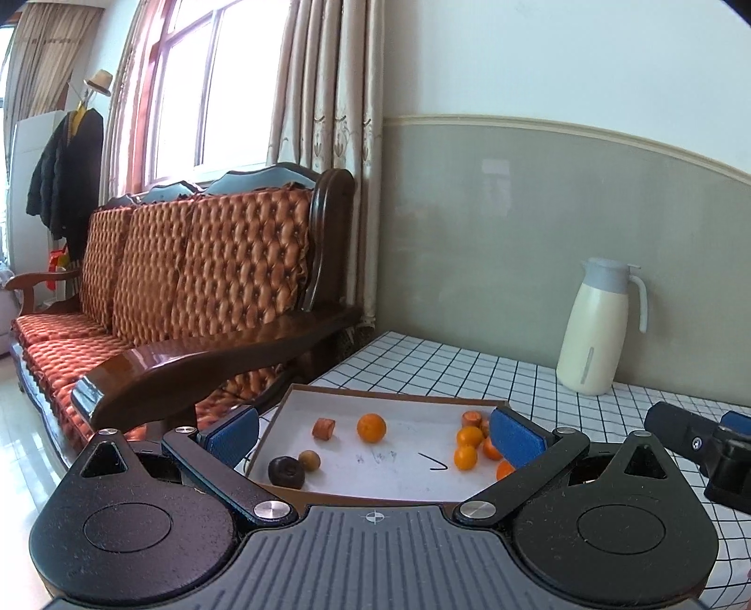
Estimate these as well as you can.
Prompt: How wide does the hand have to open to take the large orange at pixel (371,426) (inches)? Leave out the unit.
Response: 1.6

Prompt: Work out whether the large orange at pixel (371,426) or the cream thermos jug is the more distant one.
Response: cream thermos jug

